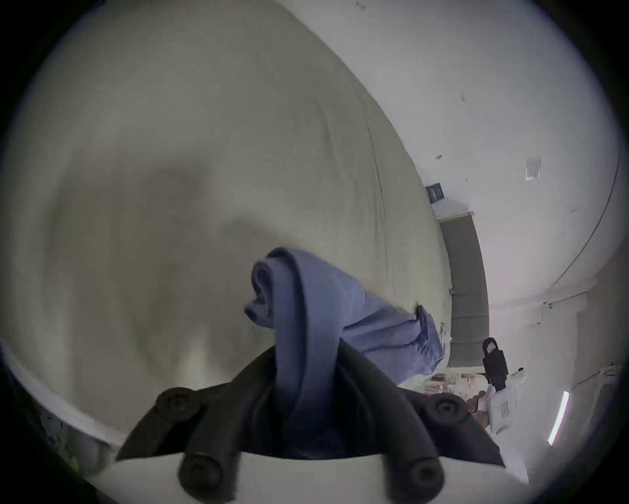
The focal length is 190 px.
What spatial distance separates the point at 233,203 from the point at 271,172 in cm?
5.9

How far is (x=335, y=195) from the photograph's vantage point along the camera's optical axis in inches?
10.09

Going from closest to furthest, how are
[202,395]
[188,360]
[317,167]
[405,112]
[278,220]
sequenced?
1. [202,395]
2. [188,360]
3. [278,220]
4. [317,167]
5. [405,112]

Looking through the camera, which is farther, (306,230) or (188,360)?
(306,230)

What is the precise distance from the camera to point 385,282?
315 millimetres

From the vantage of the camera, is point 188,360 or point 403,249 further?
point 403,249

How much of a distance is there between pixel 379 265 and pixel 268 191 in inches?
8.76

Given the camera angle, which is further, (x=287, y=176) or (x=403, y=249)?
(x=403, y=249)

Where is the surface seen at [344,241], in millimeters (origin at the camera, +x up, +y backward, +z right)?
(16, -248, 40)

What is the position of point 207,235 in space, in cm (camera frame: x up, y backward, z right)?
(1.3, -12.7, -8.2)

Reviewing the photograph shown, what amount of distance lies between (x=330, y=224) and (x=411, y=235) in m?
0.384

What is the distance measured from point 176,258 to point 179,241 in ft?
0.042

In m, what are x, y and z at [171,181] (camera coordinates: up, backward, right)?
(0.055, -0.109, -0.111)

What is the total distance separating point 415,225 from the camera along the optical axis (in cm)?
57.4

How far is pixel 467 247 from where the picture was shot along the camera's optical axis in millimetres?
1075

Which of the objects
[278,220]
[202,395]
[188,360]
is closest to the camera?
[202,395]

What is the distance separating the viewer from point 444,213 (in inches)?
52.28

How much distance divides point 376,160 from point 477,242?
1.218 m

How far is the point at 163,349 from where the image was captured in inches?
3.38

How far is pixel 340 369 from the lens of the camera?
0.074m

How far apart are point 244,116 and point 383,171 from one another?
386 mm

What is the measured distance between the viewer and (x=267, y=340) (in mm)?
142

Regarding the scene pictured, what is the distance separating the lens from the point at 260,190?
168mm
